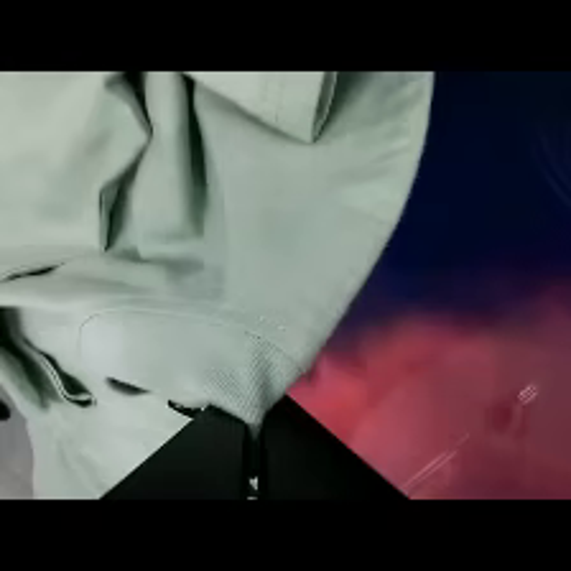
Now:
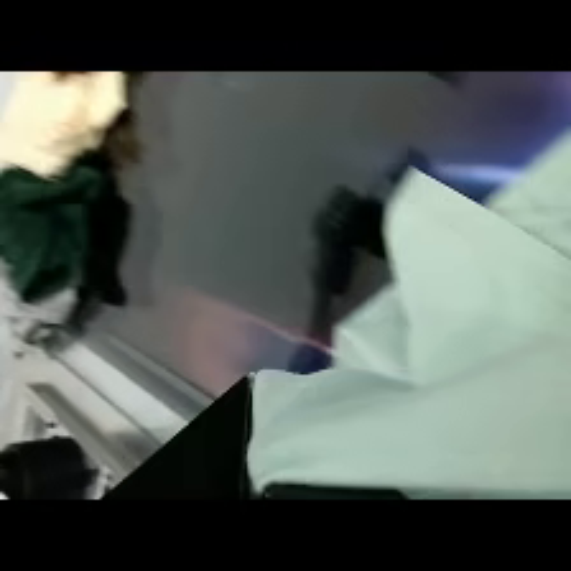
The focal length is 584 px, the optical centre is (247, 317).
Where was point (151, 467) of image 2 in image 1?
on the gripper
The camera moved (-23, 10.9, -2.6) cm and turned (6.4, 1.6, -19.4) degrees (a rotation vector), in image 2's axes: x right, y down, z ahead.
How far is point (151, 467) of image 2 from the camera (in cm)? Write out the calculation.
Match in image 1: it moves with the camera, so can't triangulate
Depth ≈ 15.0 cm
